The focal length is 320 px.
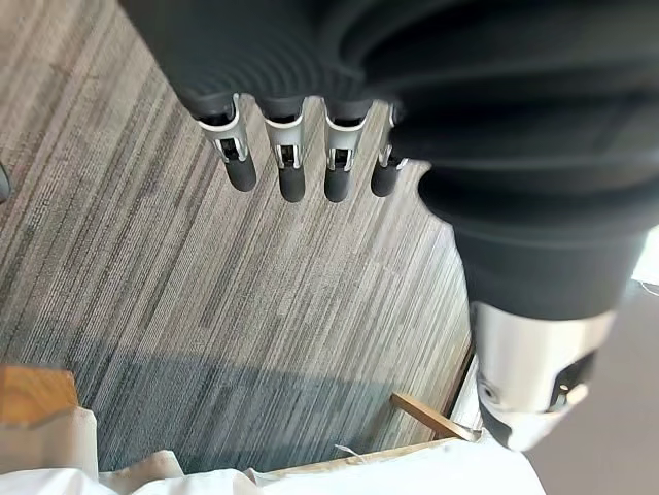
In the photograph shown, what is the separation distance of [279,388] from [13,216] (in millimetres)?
661

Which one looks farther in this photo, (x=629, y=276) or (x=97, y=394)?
(x=97, y=394)

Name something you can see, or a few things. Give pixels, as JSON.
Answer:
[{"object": "thin wooden slat", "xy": [434, 417]}]

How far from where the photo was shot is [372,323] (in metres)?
1.073

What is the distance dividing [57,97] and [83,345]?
0.395 metres

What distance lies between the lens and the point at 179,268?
0.630m

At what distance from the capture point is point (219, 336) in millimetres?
726

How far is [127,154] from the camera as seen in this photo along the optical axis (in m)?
0.529

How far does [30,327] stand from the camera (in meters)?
0.504

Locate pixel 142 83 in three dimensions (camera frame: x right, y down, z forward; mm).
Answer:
(-313, -292, 518)

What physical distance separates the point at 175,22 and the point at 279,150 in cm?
8.9

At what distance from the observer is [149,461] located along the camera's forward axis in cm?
39.7

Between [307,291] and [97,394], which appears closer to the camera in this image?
[97,394]

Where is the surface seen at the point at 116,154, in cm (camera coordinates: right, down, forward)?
(-35.5, -17.8, 52.0)

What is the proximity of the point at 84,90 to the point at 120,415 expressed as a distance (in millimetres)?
574

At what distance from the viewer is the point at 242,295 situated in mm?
737

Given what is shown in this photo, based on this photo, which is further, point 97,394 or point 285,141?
point 97,394

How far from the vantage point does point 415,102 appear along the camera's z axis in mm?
61
